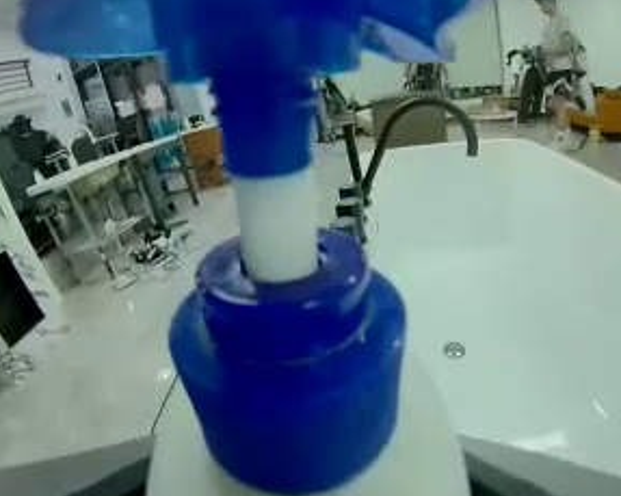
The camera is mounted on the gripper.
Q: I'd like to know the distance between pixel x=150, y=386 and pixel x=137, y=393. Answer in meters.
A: The real-world distance between pixel x=150, y=386 and pixel x=137, y=393 is approximately 0.057m.
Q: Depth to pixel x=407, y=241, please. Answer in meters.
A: In camera coordinates, pixel x=407, y=241 has a depth of 1.359m.
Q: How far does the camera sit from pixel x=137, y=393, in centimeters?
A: The distance from the camera to pixel x=137, y=393 is 111.7cm.
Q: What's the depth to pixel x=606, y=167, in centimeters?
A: Pixel x=606, y=167 is at a depth of 224.3cm.
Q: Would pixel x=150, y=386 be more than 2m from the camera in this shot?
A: No
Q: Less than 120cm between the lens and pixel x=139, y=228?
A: No
